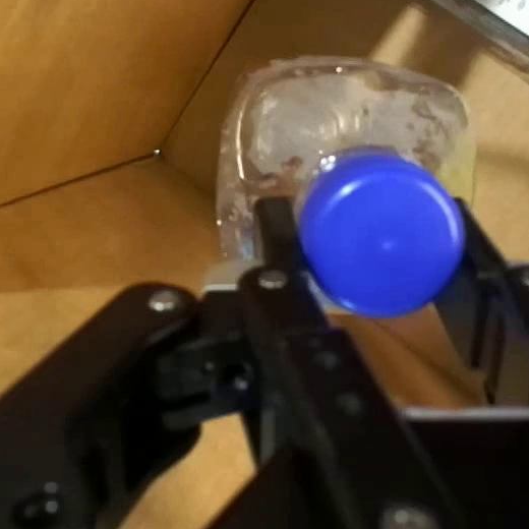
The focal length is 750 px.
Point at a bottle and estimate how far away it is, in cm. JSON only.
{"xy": [346, 130], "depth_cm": 17.2}
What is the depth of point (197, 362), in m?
0.118
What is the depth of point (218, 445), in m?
0.214
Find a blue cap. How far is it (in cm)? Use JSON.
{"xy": [383, 234], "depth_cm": 13.9}
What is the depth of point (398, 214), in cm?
13.9
